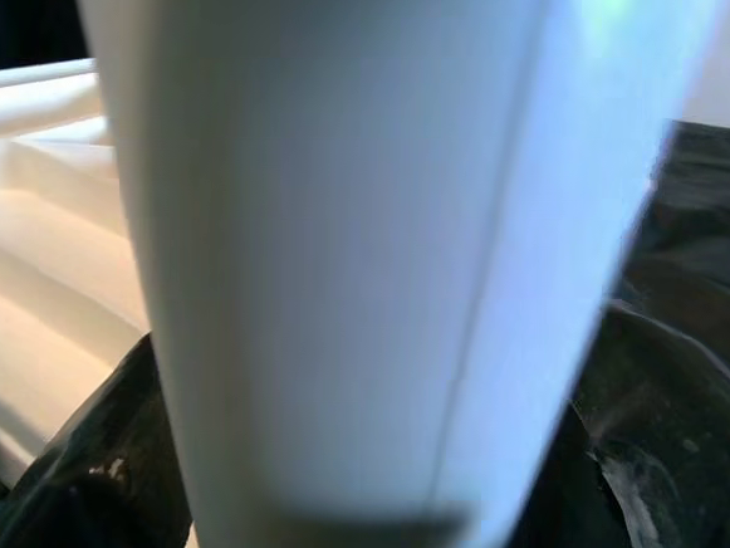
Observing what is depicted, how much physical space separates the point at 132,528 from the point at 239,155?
1.84 inches

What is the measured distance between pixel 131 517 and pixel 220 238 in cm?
3.6

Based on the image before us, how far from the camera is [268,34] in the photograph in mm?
41

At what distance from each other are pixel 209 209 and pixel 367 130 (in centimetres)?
1.7

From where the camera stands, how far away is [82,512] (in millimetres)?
56

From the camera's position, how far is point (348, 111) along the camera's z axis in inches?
1.69

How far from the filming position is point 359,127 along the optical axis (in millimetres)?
44

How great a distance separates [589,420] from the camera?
61mm

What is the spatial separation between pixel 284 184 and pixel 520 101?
0.023 metres

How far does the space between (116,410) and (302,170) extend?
0.133 ft

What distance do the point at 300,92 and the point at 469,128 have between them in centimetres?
1.5

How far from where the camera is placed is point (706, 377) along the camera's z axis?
0.203ft

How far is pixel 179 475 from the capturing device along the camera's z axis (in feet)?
0.218

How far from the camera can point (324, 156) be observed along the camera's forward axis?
0.044 meters

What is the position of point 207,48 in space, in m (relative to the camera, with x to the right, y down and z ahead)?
(-0.013, -0.019, 0.042)

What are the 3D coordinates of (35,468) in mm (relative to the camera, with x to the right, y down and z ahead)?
(-38, 22, 58)

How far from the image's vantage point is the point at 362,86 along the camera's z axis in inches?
1.67

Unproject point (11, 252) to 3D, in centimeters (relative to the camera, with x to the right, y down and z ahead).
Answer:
(-15.2, -0.9, 21.6)
